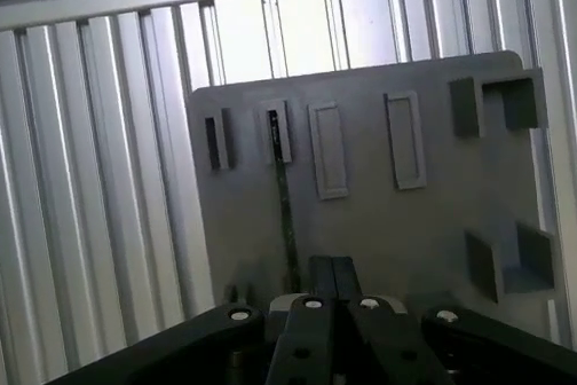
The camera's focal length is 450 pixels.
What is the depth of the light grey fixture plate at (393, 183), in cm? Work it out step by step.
True size ~ 20.8 cm
Edge pixels: (203, 223), (535, 188)
Apparent size = sqrt((535 - 203)**2 + (223 - 188)**2) = 334 px
Distance from the camera = focal length * true size / apparent size = 450 * 20.8 / 334 = 28.0 cm
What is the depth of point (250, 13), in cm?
28.4
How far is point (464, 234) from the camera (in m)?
0.279
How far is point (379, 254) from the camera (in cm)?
27.9
